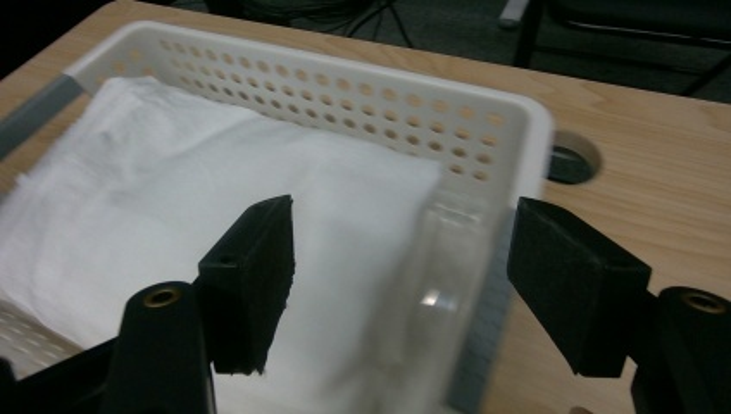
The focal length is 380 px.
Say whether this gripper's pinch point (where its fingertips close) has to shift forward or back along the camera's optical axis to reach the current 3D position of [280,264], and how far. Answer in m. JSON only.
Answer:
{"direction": "back", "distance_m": 0.025}

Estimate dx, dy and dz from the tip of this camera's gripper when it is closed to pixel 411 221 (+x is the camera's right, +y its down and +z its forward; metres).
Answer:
(0.012, 0.000, 0.059)

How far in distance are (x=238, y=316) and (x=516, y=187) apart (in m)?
0.126

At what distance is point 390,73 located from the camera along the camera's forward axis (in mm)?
207

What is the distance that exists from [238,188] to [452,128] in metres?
0.121

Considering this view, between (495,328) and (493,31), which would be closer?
(495,328)

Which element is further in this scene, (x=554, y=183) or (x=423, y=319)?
(x=554, y=183)

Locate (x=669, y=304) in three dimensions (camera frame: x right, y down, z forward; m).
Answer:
(0.052, 0.017, 0.063)

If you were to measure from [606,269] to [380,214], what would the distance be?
11.1 cm

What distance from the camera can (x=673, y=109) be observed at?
272 millimetres

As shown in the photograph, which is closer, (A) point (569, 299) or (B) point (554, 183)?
(A) point (569, 299)

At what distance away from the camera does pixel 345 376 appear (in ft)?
0.484

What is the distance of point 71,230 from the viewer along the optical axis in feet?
0.622

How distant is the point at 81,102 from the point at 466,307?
15.47 inches

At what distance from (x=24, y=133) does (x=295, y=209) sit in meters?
0.191

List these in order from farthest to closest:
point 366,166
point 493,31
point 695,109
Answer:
point 493,31 > point 695,109 > point 366,166

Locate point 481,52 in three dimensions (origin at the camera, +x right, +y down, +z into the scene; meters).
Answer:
(0.403, -0.530, 1.286)

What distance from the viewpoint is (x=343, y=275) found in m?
0.159

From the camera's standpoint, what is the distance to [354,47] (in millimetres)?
356

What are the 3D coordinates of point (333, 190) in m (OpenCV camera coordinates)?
(-0.015, -0.008, 0.180)

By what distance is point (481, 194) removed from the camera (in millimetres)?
240

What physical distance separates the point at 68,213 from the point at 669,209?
0.348 metres

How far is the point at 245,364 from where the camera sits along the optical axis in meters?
0.071

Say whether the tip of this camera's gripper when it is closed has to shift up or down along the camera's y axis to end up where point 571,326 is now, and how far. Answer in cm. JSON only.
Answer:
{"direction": "down", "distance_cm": 1.8}

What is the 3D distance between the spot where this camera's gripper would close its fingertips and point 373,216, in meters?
0.059

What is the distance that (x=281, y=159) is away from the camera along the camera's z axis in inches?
7.63

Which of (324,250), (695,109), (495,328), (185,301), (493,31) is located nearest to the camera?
(185,301)
